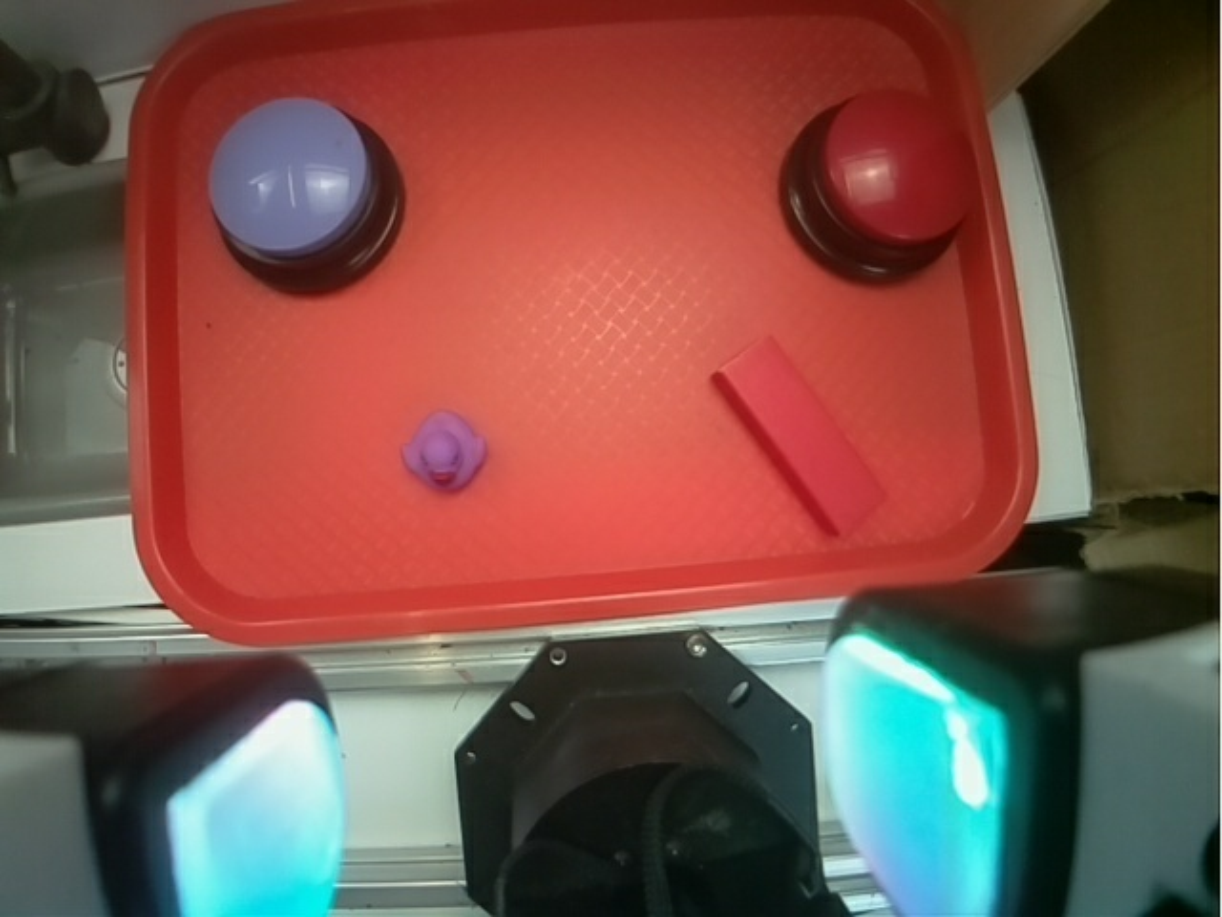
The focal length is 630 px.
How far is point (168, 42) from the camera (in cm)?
29.6
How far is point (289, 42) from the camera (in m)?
0.297
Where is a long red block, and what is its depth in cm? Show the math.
Pixel: (760, 383)
Edges: (740, 355), (862, 520)
Span in pixels = √((862 − 740)² + (520 − 355)²) = 205 px
Physical span ≈ 9.4 cm
Distance = focal length × physical span / span in pixels = 630 × 9.4 / 205 = 28.9 cm
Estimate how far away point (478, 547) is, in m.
0.290
